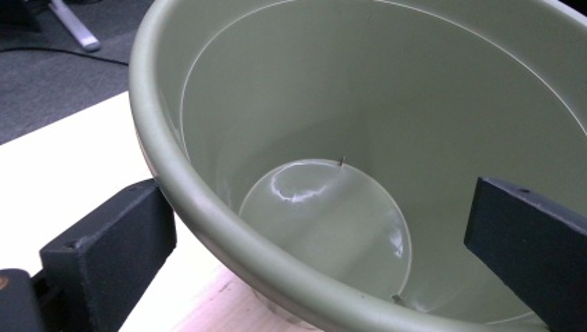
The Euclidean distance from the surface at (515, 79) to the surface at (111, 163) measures 34 cm.
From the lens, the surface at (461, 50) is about 17 cm away.
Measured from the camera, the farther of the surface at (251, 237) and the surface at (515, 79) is the surface at (515, 79).
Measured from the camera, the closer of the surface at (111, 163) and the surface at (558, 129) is the surface at (558, 129).
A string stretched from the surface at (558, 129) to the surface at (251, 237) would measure 17 cm.
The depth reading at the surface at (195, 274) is 25 cm.
